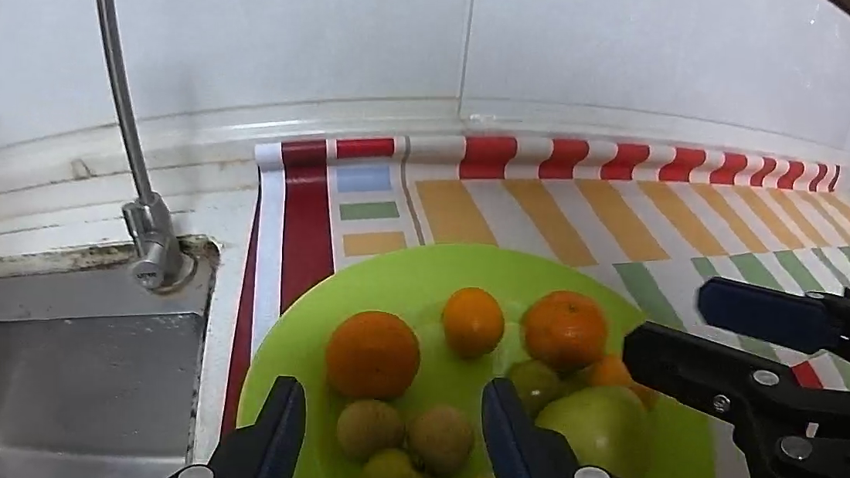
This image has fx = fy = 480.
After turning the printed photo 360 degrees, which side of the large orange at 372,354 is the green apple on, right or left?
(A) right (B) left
(A)
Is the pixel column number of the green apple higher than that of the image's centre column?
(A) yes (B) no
(A)
